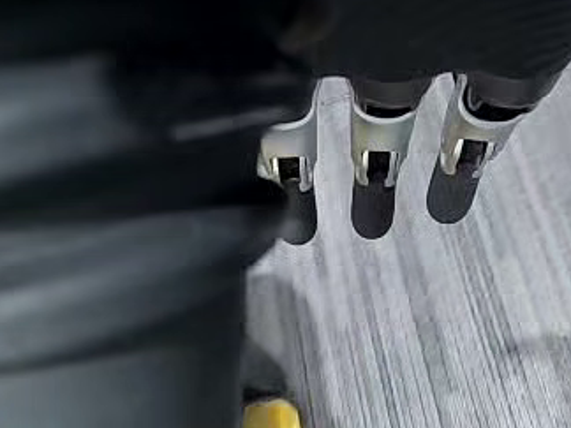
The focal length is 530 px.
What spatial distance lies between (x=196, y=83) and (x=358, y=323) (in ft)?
1.92

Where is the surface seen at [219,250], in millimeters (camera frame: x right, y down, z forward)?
(-7, 4, 57)

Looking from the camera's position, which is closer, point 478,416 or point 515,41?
point 515,41

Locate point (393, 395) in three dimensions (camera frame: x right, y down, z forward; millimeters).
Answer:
(119, 200, 563)

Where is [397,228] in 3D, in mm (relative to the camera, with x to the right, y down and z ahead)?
(136, 17, 635)

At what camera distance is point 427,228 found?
61.8cm

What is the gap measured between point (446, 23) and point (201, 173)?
0.04 metres

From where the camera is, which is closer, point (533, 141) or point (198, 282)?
point (198, 282)

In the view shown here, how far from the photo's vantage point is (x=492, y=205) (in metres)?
0.59

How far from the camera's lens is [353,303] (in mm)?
624

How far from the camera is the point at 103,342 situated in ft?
0.18

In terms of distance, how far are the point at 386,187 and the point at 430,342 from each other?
0.45 meters

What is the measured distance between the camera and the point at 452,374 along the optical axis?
0.54 metres

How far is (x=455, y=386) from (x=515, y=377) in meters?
0.06

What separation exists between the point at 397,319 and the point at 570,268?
0.632 ft

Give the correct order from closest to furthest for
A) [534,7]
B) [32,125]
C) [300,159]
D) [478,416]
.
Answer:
1. [32,125]
2. [534,7]
3. [300,159]
4. [478,416]

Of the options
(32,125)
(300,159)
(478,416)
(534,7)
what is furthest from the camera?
(478,416)

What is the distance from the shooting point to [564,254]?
0.54 metres

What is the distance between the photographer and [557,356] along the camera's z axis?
50.5 cm

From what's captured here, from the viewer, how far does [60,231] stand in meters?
0.05

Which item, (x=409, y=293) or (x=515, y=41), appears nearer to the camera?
(x=515, y=41)

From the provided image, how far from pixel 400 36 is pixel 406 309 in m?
0.55

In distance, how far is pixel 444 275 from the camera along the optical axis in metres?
0.59
